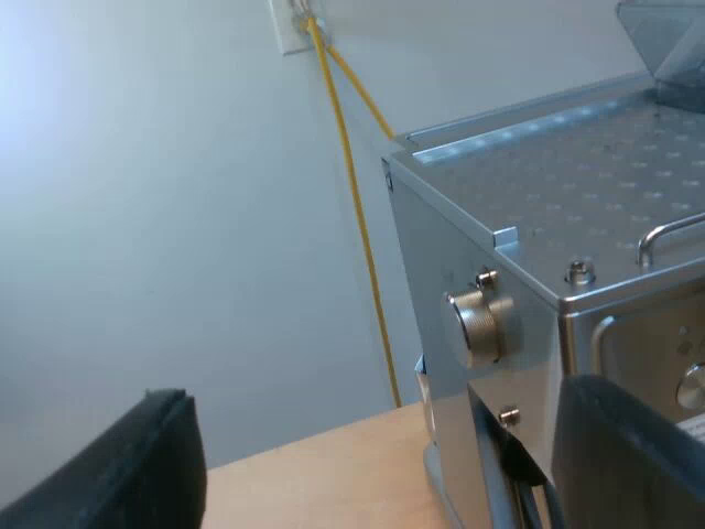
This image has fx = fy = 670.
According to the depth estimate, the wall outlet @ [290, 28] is 101.5 cm from the camera.
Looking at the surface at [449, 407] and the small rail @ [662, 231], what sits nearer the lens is the small rail @ [662, 231].
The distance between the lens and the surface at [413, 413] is 70.3 cm.
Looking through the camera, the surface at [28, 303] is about 106.6 cm away.
